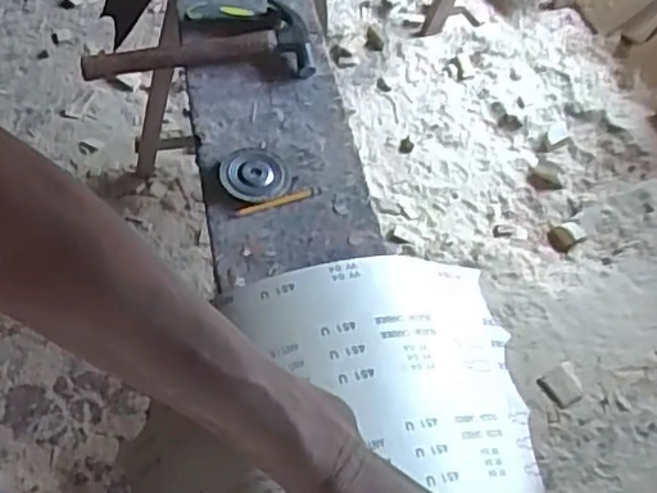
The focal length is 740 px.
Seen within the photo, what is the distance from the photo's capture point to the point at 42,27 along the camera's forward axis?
6.593 feet

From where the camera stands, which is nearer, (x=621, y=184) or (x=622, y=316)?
(x=622, y=316)

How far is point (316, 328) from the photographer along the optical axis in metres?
0.855

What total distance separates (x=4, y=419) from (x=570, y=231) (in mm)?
1360

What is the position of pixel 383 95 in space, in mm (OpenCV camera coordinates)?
(141, -410, 2051)

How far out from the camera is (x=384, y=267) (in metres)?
0.927

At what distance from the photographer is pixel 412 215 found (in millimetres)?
1824

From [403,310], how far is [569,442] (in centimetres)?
79.1

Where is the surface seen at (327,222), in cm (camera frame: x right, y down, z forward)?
(-0.3, -3.0, 95.8)

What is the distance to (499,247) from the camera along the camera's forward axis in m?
1.811

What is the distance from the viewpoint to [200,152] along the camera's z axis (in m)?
1.023

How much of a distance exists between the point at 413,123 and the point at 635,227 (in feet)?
1.956

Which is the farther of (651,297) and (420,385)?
(651,297)

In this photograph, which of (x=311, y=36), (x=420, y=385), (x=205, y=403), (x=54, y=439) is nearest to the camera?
(x=205, y=403)

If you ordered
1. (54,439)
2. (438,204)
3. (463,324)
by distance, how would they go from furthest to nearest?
(438,204) → (54,439) → (463,324)

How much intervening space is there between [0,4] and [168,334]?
205.6cm

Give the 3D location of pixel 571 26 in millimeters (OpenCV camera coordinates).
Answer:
(698, -642, 2276)

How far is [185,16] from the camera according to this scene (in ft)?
3.750

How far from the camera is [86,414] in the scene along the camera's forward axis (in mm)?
1447

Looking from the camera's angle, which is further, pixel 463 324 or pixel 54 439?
pixel 54 439

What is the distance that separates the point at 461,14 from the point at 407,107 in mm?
406

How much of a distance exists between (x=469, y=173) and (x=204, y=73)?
102.7 centimetres

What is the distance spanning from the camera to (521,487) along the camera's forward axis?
35.00 inches
